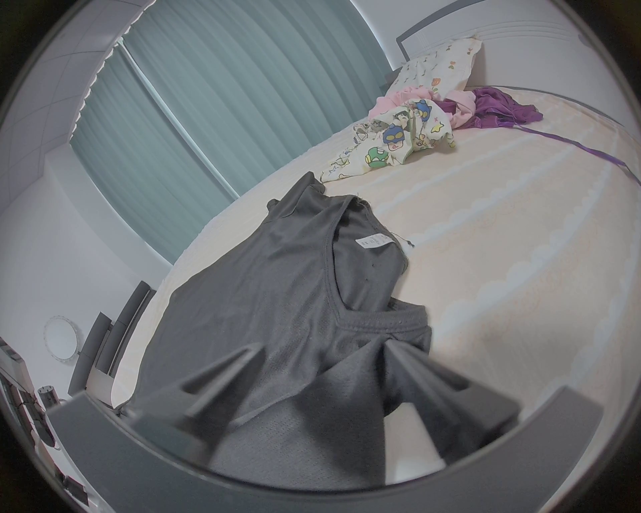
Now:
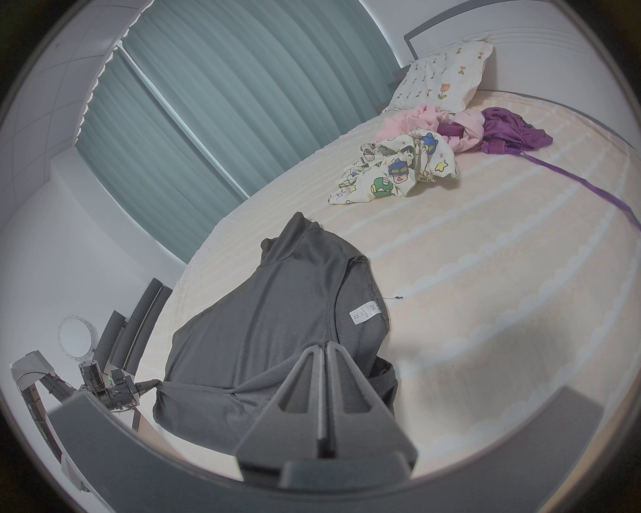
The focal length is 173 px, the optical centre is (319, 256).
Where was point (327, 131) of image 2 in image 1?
[320, 133]
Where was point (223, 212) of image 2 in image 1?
[213, 212]
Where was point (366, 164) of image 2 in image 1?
[359, 143]
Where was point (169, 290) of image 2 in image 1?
[155, 291]
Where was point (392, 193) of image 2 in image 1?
[387, 163]
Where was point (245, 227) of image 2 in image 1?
[233, 219]
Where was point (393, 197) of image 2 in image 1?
[388, 167]
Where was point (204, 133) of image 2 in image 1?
[197, 131]
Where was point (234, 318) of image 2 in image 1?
[212, 300]
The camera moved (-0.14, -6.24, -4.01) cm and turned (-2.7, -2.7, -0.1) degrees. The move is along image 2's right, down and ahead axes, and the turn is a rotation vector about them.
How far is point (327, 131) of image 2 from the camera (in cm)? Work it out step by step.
Match in image 1: (320, 133)
Lens distortion: too large to triangulate
Depth by eye ≈ 126.8 cm
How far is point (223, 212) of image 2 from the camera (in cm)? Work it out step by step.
Match in image 1: (213, 212)
Lens distortion: too large to triangulate
Depth by eye ≈ 172.8 cm
